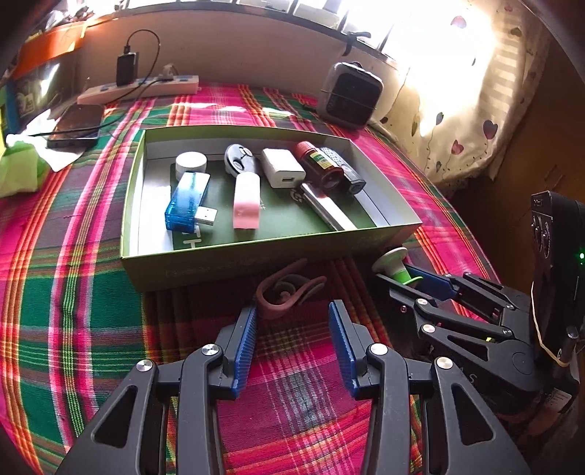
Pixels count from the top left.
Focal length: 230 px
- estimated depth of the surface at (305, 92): 50.0 centimeters
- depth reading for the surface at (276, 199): 19.2 centimeters
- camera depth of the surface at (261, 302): 12.3 centimeters
